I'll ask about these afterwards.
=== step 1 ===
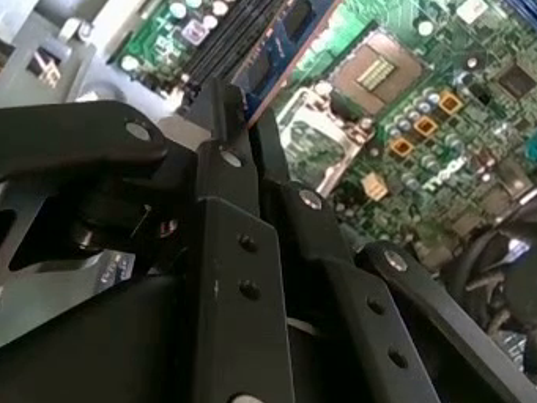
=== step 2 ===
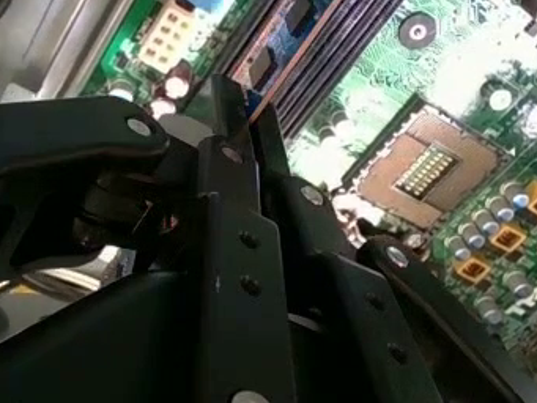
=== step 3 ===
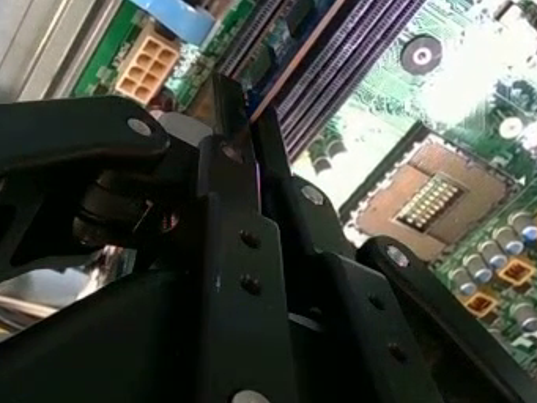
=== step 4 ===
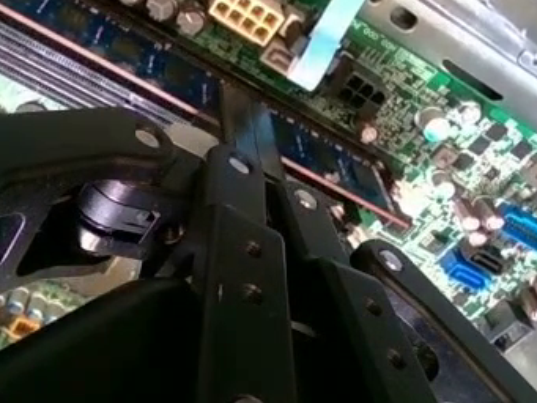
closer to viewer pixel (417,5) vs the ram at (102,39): The ram at (102,39).
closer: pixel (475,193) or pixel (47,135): Pixel (47,135).
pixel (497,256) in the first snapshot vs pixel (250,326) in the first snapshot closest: Pixel (250,326) in the first snapshot.
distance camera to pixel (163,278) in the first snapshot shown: 4 in.
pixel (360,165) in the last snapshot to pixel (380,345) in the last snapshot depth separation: 4 in.
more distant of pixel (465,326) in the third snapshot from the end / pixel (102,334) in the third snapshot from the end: Pixel (465,326) in the third snapshot from the end.
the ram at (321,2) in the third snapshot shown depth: 6 in.
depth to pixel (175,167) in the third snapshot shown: 5 in.
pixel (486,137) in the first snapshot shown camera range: 15 in.
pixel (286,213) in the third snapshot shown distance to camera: 5 in.
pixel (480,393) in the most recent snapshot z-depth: 4 in.
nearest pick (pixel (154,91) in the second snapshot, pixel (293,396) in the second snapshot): Pixel (293,396) in the second snapshot.
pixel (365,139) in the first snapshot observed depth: 15 in.
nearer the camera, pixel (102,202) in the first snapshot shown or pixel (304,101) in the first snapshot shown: Pixel (102,202) in the first snapshot shown.
